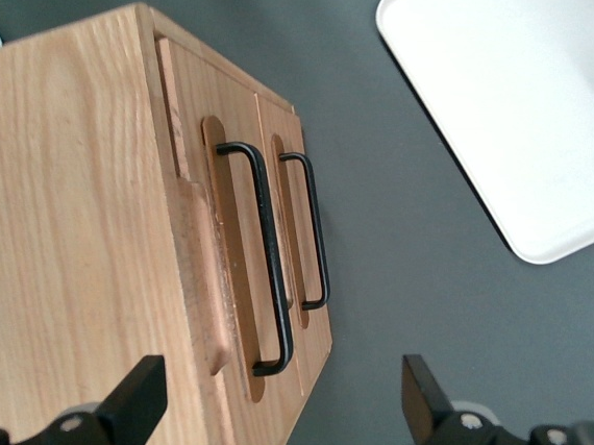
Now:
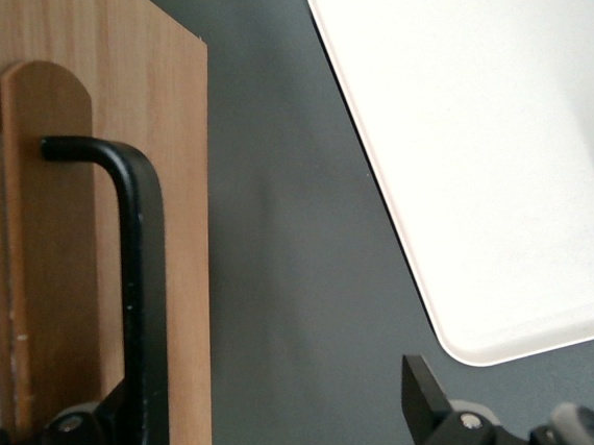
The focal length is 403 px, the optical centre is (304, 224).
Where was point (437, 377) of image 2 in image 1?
[515, 280]
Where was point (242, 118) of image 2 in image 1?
[340, 118]
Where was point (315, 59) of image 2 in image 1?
[389, 68]
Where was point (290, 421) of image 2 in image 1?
[408, 335]
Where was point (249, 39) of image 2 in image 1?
[338, 62]
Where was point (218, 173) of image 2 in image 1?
[327, 161]
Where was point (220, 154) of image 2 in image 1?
[327, 147]
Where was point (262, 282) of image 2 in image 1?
[372, 235]
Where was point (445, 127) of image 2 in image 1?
[491, 99]
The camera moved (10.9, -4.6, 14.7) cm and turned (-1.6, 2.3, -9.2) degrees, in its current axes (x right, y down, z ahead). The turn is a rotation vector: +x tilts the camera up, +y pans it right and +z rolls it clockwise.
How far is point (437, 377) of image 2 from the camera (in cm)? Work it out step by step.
Same point in image 1: (515, 280)
Lens distortion: small
Without the rotation = (515, 280) rotated by (1.6, -2.3, 9.2) degrees = (484, 299)
Shift in y = 299 − 377 = -78 px
Pixels from centre = 299 − 224 = 75 px
Depth = (focal length × move down − pixels from centre × move ahead) / shift = (403 × (-4.6) − 75 × 14.7) / (-78) = (-1853.8 − 1102.5) / (-78) = -2956.3 / (-78) = 37.9 cm
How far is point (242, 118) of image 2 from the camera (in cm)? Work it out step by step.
Same point in image 1: (340, 118)
Lens distortion: small
Without the rotation = (340, 118) rotated by (1.6, -2.3, 9.2) degrees = (341, 112)
Shift in x = 341 − 242 = 99 px
Pixels from centre = 341 − 304 = 37 px
Depth = (focal length × move right − pixels from centre × move ahead) / shift = (403 × 10.9 − 37 × 14.7) / 99 = (4392.7 − 543.9) / 99 = 3848.8 / 99 = 38.9 cm
